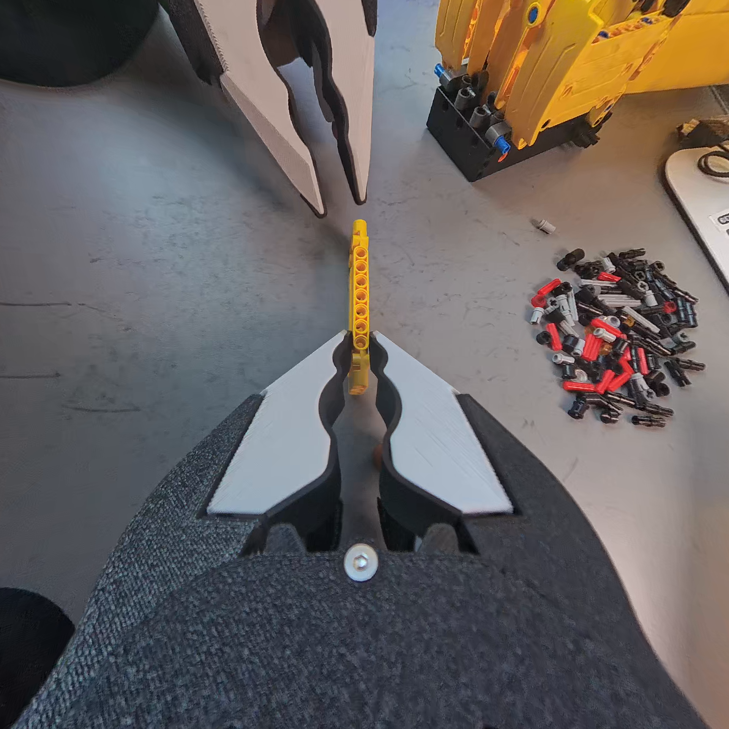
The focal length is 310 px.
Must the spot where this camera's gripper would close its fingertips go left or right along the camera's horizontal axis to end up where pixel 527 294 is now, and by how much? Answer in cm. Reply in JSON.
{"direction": "right", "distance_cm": 10.0}

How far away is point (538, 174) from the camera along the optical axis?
0.214m

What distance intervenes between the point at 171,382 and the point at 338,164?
0.167 meters

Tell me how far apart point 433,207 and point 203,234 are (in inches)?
5.54

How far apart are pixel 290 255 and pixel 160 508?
0.480 ft

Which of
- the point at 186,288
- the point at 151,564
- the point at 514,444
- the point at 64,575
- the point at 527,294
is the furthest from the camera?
the point at 527,294

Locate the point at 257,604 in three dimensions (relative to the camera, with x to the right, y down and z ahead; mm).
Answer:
(-16, 36, 47)

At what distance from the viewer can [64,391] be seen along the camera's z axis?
0.144 metres

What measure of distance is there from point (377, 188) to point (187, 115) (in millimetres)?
131

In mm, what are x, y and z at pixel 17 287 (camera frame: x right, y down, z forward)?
(-176, -39, 155)

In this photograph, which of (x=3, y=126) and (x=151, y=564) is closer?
(x=151, y=564)

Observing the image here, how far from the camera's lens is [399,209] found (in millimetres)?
194

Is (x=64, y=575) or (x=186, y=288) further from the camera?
(x=186, y=288)

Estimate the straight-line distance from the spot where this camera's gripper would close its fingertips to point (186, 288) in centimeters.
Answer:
10.0

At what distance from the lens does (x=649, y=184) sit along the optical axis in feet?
0.730

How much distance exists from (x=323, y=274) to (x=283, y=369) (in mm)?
60

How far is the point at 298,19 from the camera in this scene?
138 millimetres

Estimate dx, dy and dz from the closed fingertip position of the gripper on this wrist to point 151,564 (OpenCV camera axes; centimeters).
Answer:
(-3.8, 5.0, -9.8)

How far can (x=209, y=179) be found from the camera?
18.5 centimetres

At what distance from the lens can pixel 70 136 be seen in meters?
0.183

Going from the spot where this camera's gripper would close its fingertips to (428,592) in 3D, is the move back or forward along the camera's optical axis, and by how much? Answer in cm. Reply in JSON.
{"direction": "back", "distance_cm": 10.5}

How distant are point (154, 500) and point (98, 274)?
6.14 inches

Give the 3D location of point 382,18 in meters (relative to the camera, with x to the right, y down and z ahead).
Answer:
(0.015, -0.275, 0.243)

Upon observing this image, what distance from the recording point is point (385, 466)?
7.3 centimetres

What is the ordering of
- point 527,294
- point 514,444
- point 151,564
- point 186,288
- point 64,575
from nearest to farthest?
point 151,564 < point 514,444 < point 64,575 < point 186,288 < point 527,294

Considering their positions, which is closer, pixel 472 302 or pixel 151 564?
pixel 151 564

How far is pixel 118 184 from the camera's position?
178 millimetres
